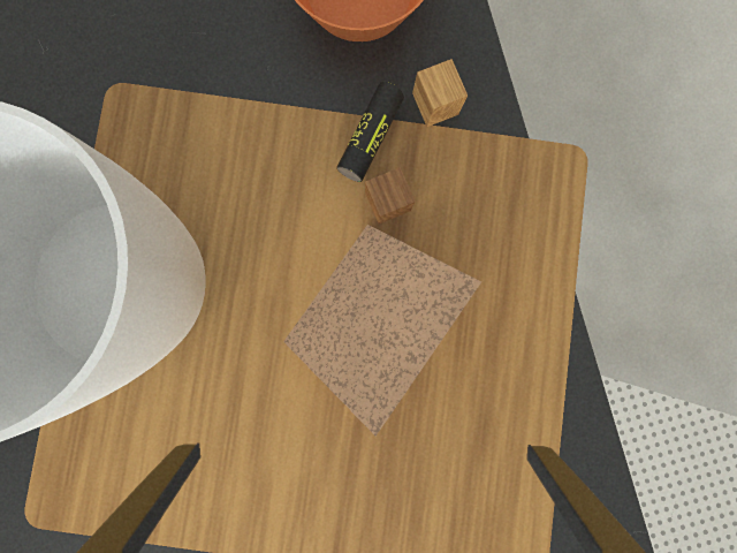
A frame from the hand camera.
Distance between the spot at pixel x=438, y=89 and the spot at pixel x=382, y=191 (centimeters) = 8
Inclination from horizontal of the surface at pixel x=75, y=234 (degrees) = 0
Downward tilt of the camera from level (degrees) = 86
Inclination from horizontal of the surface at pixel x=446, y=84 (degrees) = 0
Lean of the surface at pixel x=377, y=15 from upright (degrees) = 90
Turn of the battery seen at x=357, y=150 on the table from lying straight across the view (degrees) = 64
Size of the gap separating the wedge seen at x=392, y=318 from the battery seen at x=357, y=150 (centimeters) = 3
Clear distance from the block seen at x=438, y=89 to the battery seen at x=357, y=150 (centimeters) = 1
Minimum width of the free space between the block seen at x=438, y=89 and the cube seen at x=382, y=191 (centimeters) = 5
